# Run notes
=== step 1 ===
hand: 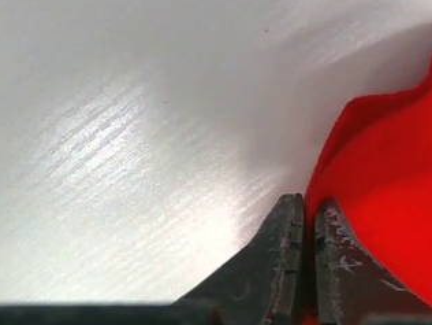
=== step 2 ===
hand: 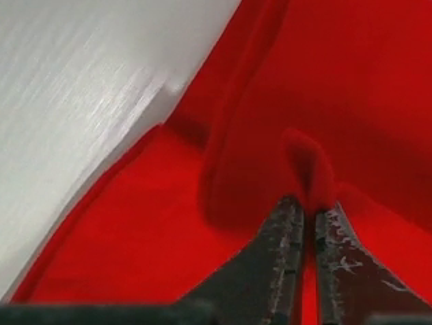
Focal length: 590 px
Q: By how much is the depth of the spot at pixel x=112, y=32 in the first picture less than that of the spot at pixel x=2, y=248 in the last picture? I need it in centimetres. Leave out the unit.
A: 7.0
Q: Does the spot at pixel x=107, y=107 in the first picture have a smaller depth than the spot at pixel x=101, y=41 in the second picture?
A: Yes
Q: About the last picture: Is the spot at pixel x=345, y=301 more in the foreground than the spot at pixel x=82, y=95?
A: Yes
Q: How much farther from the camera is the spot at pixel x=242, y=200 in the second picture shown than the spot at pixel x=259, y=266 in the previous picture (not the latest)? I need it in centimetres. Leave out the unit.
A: 10.3
